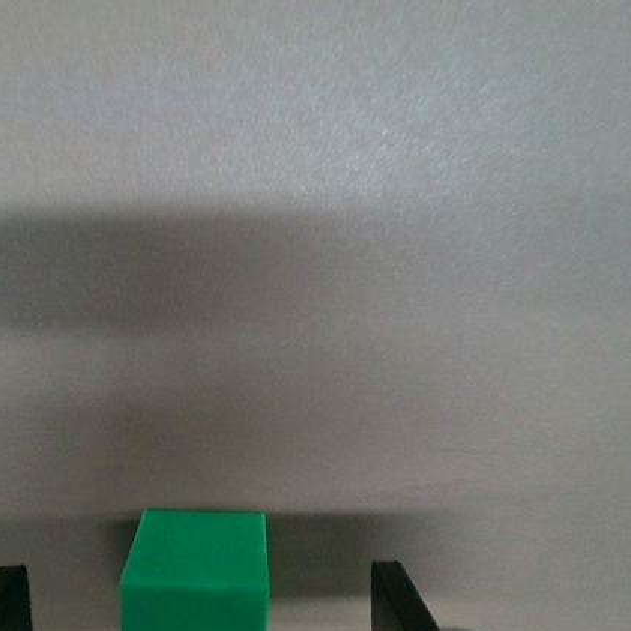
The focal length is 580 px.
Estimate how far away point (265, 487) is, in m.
0.16
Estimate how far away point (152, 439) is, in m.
0.16
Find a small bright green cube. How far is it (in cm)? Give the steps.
Location: (194, 586)
Endpoints: (120, 607), (266, 611)
Apparent span = sqrt((266 - 120)^2 + (611 - 607)^2) = 146 px
Physical span: about 3.4 cm
Depth = focal length * physical span / apparent span = 580 * 3.4 / 146 = 13.5 cm
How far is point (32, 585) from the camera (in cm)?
17.1
